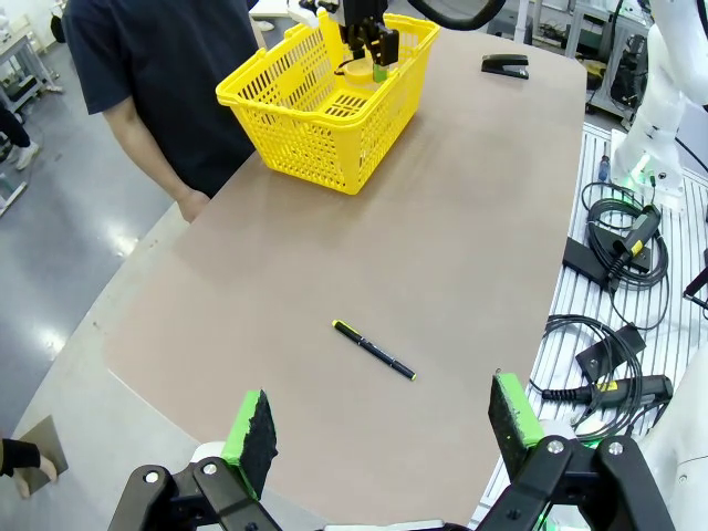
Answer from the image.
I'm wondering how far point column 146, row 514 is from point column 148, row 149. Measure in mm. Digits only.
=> 867
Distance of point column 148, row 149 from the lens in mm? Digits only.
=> 774
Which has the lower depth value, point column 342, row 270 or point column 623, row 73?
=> point column 342, row 270
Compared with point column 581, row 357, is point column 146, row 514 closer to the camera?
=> Yes
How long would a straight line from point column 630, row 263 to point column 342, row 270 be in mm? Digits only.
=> 597
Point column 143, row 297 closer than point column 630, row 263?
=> Yes
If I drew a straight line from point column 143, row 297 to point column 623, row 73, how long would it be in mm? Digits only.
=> 2880
